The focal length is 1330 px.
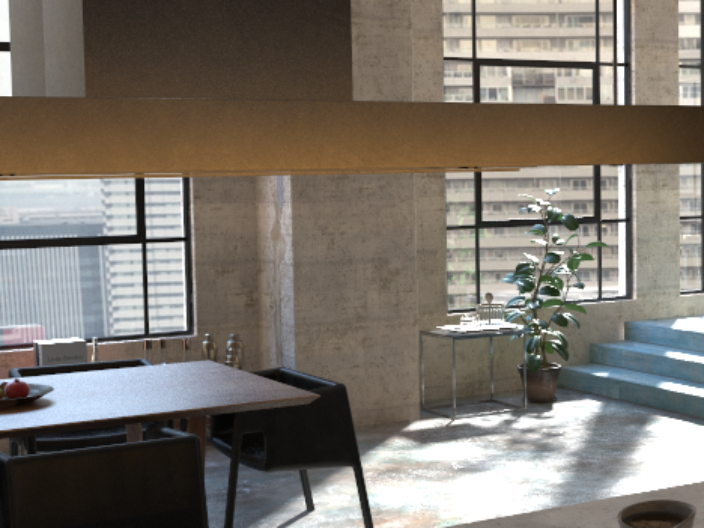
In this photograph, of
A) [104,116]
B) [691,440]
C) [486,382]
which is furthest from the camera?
[486,382]

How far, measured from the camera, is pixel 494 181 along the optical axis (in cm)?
1006

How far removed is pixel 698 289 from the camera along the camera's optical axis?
1103 cm

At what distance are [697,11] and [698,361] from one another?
10.6ft

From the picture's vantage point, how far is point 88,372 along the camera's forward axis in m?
6.50

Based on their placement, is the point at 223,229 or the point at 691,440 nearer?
the point at 691,440

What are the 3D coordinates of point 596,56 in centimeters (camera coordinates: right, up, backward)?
(193, 164, -1043)

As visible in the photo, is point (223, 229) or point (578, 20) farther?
point (578, 20)

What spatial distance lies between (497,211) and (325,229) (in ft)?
6.11

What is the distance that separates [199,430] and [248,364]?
3.51m

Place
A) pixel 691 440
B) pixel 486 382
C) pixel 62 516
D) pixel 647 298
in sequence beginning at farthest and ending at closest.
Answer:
pixel 647 298 > pixel 486 382 > pixel 691 440 > pixel 62 516

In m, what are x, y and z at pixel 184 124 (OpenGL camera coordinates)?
(-0.21, 0.18, -1.70)

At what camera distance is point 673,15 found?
10666mm

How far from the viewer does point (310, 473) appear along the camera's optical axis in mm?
7573

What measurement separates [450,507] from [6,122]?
5359 millimetres

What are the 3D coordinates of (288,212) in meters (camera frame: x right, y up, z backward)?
(-0.41, 0.33, -8.66)

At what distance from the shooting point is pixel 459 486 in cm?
713

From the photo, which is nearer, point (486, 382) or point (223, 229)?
point (223, 229)

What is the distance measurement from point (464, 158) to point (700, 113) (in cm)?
44

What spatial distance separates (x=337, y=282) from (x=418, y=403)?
1.06m

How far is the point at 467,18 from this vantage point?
987 cm

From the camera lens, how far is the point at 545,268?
10313 mm

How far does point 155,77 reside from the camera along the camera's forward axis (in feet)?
5.75
